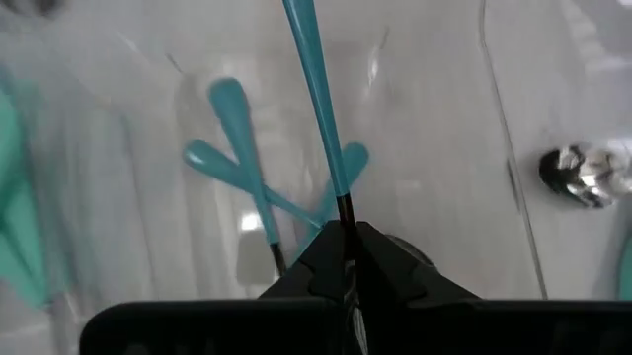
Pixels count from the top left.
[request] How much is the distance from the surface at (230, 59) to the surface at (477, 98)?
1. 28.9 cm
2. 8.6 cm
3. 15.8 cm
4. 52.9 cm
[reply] 3
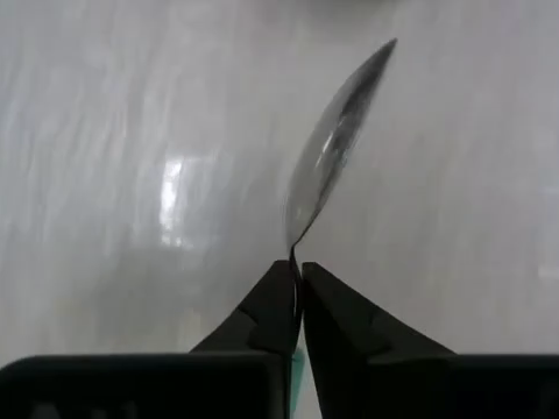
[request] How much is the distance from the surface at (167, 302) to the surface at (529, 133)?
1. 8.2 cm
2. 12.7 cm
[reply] 2
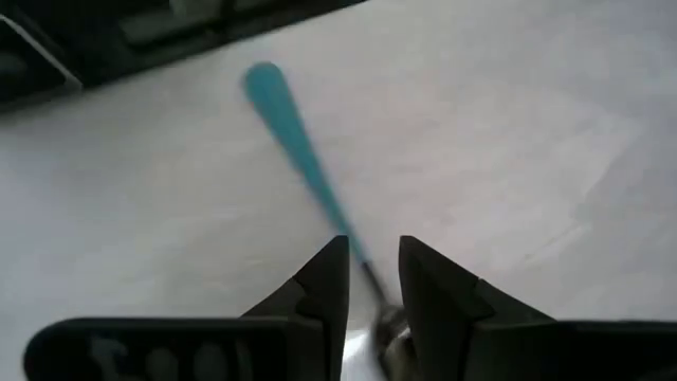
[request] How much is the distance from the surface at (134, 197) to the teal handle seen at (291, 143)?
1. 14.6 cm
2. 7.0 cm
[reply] 2
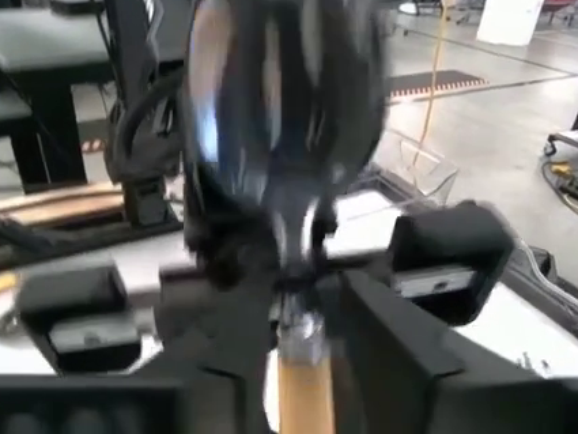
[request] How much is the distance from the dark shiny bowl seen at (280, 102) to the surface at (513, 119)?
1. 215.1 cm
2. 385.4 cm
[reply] 2
